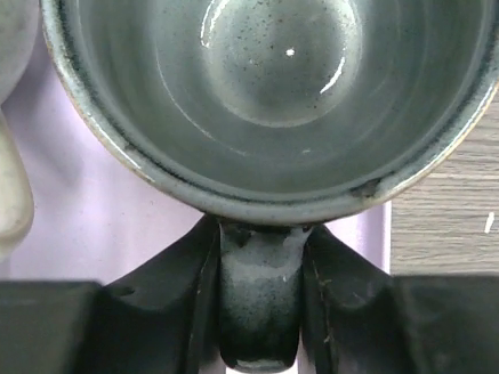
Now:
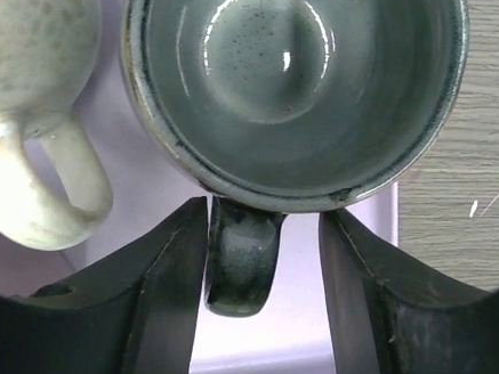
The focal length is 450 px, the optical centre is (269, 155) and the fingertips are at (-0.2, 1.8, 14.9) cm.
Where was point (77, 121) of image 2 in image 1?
[4, 127]
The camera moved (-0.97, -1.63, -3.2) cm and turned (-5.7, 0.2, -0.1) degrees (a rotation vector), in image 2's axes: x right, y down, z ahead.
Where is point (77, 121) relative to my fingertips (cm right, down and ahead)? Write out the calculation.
Same point in image 1: (4, 127)
Lens distortion: small
Without the rotation = (4, 127) rotated by (5.7, -0.2, 0.1) degrees = (-1, 81)
Disparity in x = -1 - 77 = -78 px
Pixels from centre = -1 - 269 = -270 px
Depth = (focal length * move right - pixels from centre * move ahead) / disparity = (450 * (-0.97) - (-270) * (-3.2)) / (-78) = (-436.5 - 864) / (-78) = -1300.5 / (-78) = 16.7 cm
Right of the camera = (x - centre x) * depth / focal length = (77 - 269) * 16.7 / 450 = -7.1 cm
Down from the camera = (y - centre y) * depth / focal length = (121 - 155) * 16.7 / 450 = -1.3 cm
Offset = (right, down, depth) - fingertips = (-7.1, -1.3, 16.7) - (-0.2, 1.8, 14.9) = (-6.9, -3.1, 1.8) cm
Would closing now pinch that exact spot? no
